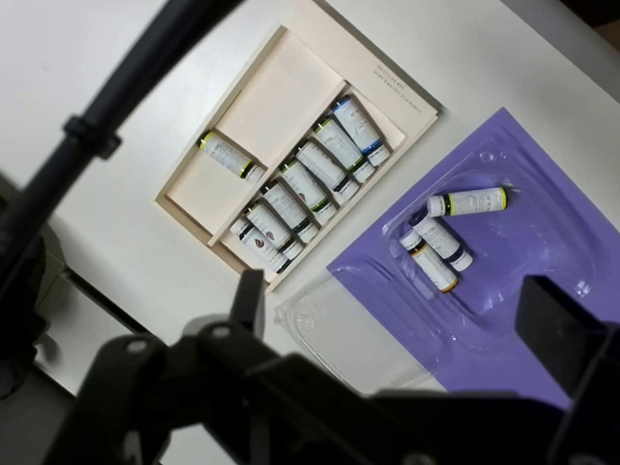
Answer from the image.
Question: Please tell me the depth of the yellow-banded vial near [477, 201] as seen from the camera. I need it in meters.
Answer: 0.490 meters.

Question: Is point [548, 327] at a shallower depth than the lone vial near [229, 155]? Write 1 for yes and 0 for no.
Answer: 1

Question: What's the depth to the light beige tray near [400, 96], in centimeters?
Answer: 47.5 centimeters.

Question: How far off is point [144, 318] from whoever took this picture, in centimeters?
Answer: 63.9 centimeters.

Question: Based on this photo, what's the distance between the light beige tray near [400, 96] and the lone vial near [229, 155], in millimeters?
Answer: 194 millimeters.

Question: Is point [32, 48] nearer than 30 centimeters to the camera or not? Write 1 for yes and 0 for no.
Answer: 0

